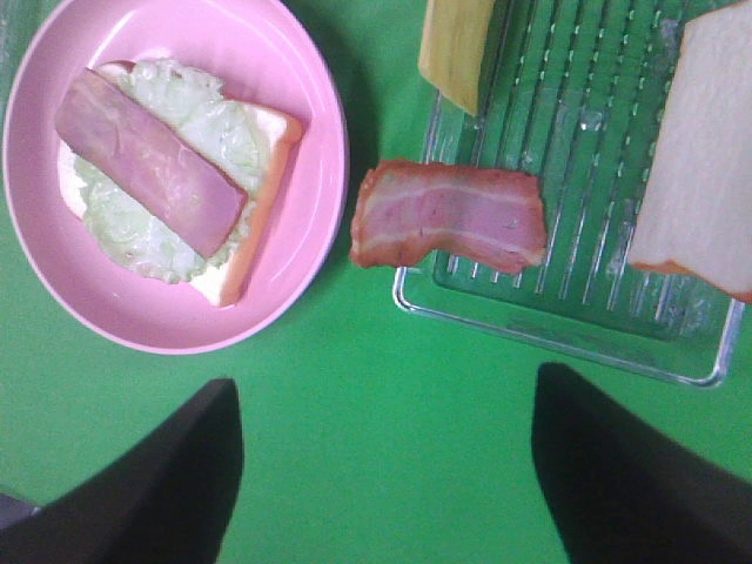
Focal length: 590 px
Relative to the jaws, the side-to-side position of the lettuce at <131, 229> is 0.128 metres left.
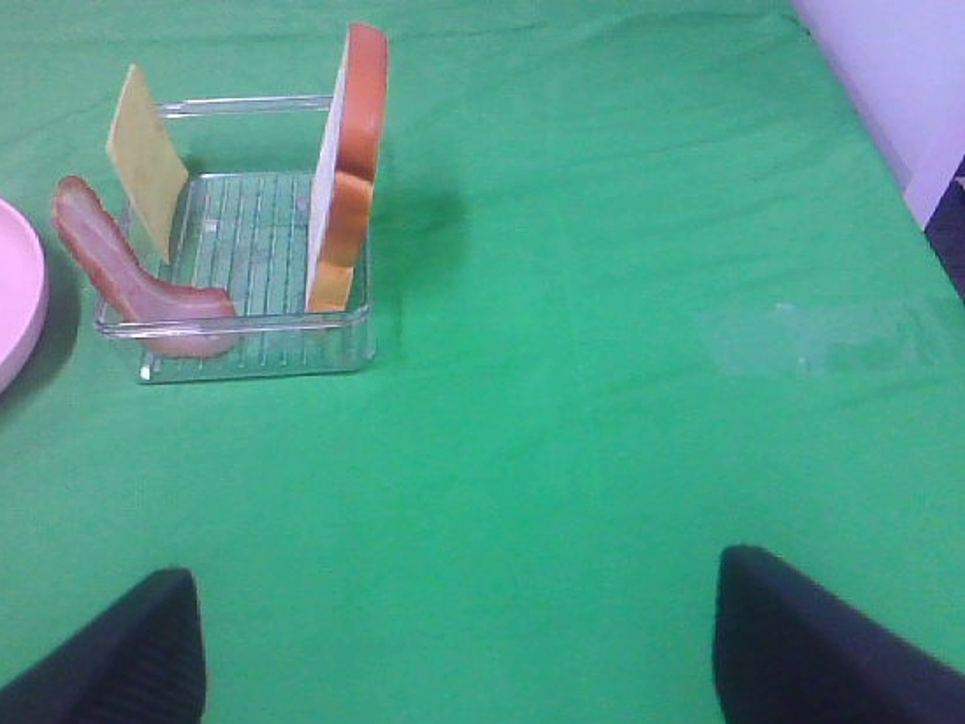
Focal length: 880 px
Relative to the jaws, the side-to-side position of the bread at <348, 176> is 0.038 metres left.
